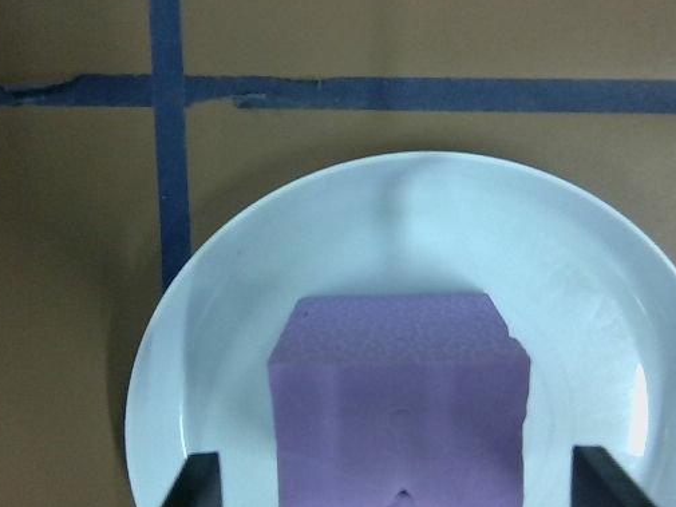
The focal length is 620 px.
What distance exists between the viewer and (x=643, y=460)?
0.211m

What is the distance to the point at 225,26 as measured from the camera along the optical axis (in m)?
0.192

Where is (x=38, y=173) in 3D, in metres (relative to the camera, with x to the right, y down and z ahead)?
(-0.099, -0.027, 0.205)

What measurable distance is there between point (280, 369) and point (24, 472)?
13.5 centimetres

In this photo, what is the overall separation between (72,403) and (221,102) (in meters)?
0.119

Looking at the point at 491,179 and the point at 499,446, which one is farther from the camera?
the point at 491,179

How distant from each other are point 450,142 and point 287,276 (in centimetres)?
6.8

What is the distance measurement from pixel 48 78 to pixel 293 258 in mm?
97

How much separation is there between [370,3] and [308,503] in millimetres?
145

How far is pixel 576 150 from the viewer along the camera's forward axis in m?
0.195

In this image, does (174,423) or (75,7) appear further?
(174,423)

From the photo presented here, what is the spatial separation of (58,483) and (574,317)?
7.59 inches

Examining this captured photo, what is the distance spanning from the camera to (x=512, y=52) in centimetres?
19.0

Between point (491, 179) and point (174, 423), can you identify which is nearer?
point (491, 179)

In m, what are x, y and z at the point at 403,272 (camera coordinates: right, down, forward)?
(0.021, 0.006, 0.202)

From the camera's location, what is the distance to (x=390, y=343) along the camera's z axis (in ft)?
0.543

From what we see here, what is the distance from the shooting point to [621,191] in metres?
0.197

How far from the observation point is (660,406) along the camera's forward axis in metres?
0.206

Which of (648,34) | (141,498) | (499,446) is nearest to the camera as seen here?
(499,446)

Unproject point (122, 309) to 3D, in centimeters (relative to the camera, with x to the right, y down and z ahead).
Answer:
(-7.4, 1.9, 21.4)

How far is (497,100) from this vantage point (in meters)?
0.193

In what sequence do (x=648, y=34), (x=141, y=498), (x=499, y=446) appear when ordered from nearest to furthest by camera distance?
(x=499, y=446) < (x=648, y=34) < (x=141, y=498)

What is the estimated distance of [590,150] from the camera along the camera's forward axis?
0.195m
